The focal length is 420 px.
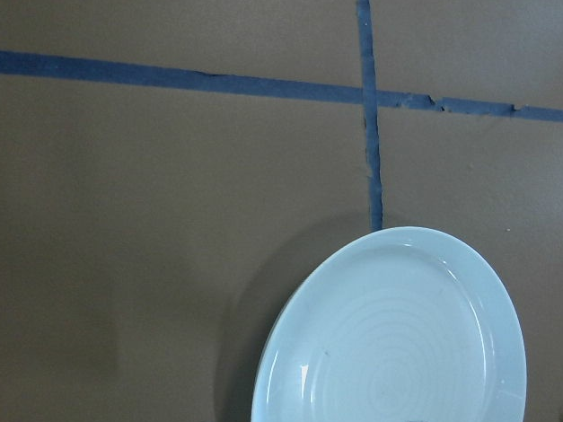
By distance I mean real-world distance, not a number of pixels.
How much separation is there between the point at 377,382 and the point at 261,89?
179 millimetres

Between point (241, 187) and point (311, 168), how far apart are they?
0.043m

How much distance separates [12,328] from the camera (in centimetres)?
17.4

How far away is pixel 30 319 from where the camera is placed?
0.176 m

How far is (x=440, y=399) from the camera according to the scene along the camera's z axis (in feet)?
0.862

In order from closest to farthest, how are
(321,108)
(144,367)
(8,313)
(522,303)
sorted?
(8,313)
(144,367)
(321,108)
(522,303)

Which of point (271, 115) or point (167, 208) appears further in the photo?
point (271, 115)

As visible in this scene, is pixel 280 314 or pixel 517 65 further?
pixel 517 65

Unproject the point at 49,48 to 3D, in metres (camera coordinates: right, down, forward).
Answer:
(-0.102, -0.072, 0.184)

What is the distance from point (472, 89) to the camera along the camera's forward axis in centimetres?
28.9

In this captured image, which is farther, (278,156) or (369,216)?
(369,216)

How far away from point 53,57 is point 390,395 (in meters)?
0.251

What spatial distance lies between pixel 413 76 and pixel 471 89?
2.02 inches

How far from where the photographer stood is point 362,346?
240 millimetres

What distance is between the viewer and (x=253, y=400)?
0.195 meters

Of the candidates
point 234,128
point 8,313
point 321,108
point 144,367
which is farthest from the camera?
point 321,108

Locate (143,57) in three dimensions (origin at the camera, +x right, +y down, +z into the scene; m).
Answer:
(-0.066, -0.074, 0.200)

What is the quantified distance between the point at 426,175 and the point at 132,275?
0.187 metres

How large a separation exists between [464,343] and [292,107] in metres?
0.188

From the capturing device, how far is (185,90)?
20.7 centimetres

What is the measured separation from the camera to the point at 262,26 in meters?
0.226

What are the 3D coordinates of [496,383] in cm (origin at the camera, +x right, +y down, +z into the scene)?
(14.4, 11.6, 27.8)

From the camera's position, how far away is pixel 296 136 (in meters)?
0.232
